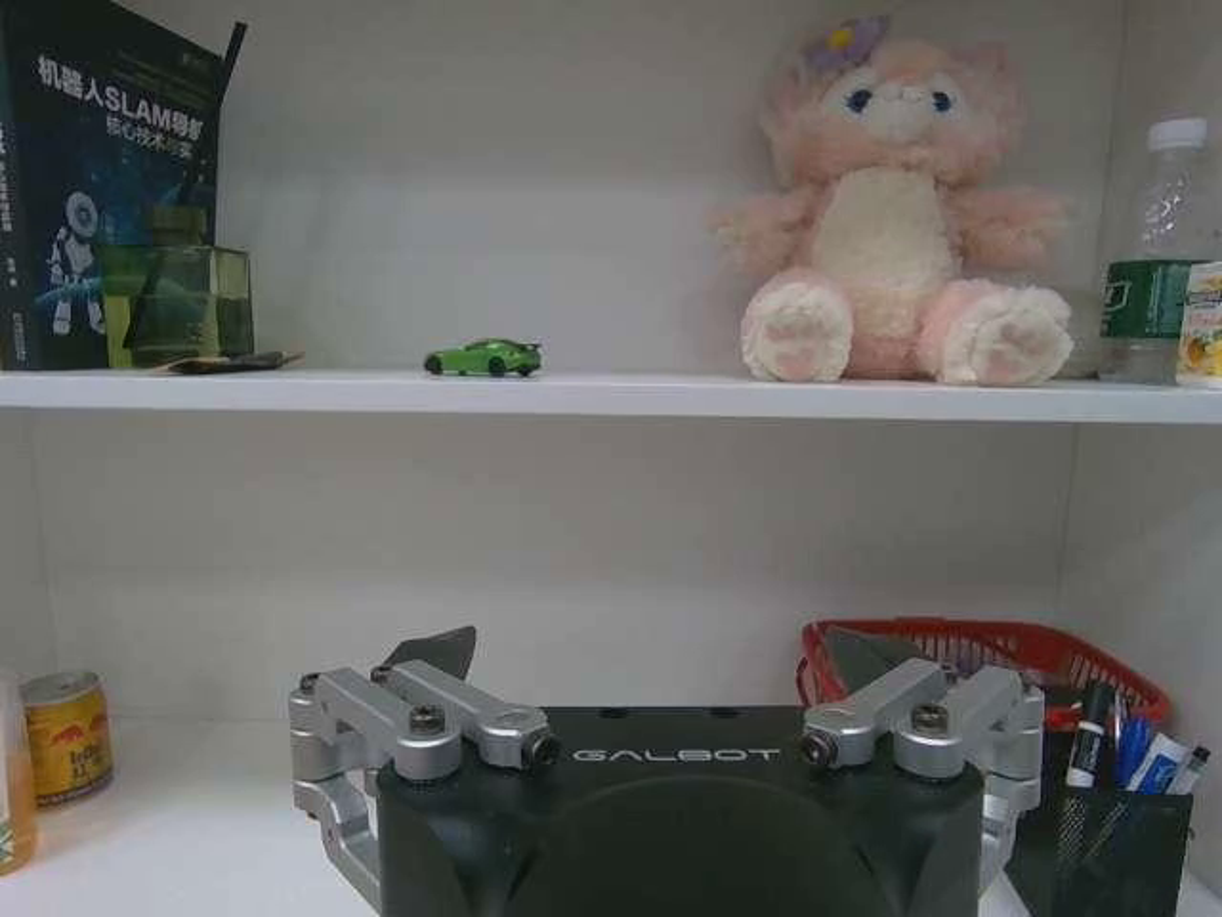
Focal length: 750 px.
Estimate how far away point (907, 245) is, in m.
0.519
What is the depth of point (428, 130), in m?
0.636
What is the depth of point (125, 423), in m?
0.683
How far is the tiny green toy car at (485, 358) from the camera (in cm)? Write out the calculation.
Real size: about 8.1 cm
Opposite edges: (424, 358), (541, 358)
Apparent size = 541 - 424 = 117 px
Distance from the camera = focal length * real size / apparent size = 750 * 8.1 / 117 = 51.9 cm
